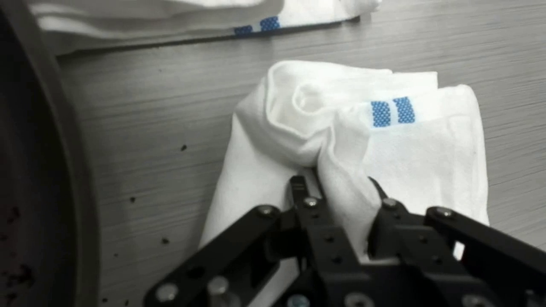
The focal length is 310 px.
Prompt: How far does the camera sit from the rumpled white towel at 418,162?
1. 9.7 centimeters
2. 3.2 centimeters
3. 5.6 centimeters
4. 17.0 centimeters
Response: 4.

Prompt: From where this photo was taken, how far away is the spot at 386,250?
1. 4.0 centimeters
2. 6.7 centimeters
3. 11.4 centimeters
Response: 3.

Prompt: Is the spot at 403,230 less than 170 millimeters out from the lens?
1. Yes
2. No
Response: 1.

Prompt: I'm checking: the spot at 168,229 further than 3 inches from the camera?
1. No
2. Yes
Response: 2.

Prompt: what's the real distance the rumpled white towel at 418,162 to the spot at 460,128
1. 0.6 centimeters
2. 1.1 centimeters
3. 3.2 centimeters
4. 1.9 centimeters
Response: 3.

